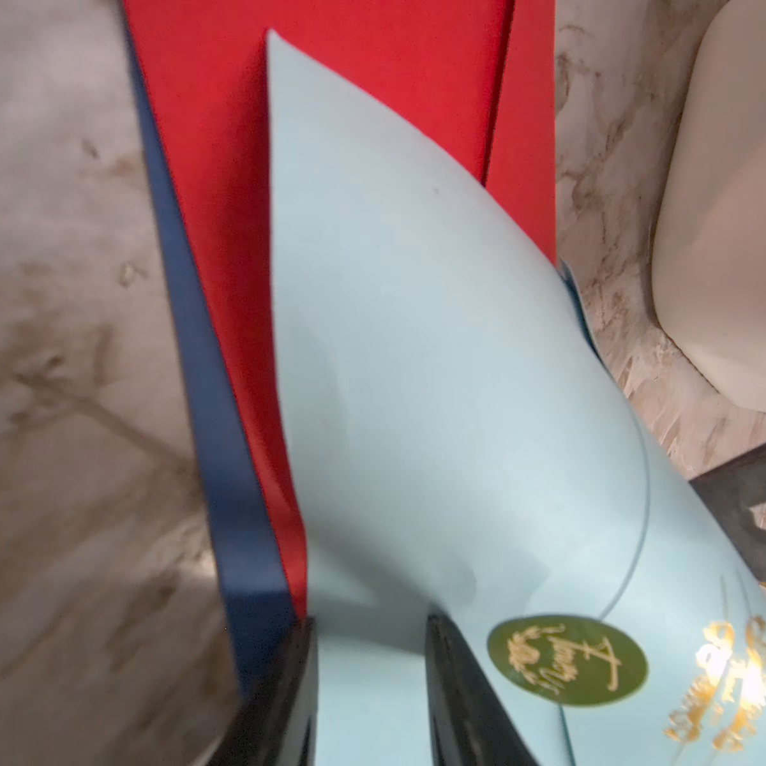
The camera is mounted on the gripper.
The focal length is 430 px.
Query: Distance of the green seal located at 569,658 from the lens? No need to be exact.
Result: 9 cm
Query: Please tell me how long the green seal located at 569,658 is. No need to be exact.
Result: 3 cm
